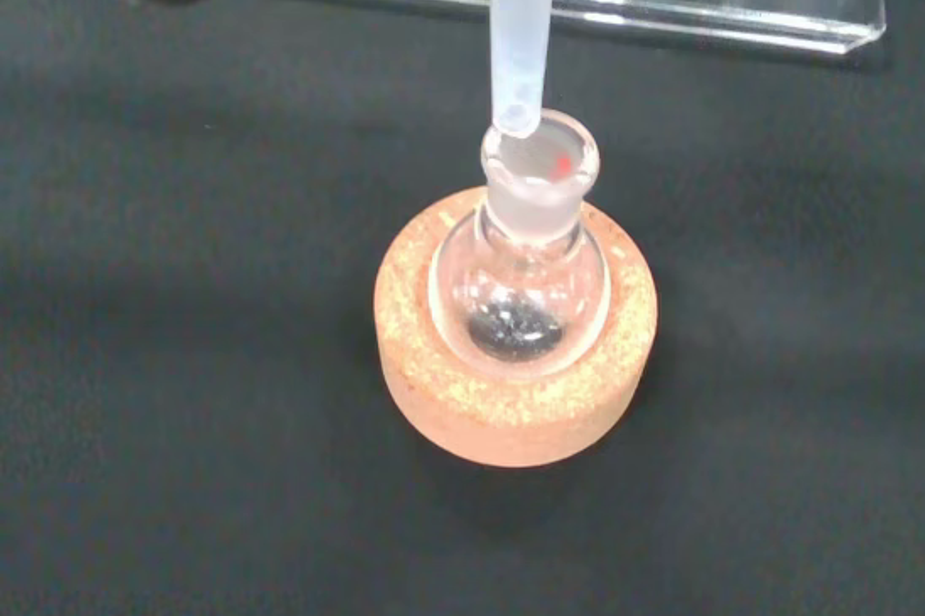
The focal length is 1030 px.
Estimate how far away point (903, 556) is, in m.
0.292
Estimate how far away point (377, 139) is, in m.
0.344
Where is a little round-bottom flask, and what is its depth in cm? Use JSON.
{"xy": [519, 284], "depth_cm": 26.9}
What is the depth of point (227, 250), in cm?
31.9
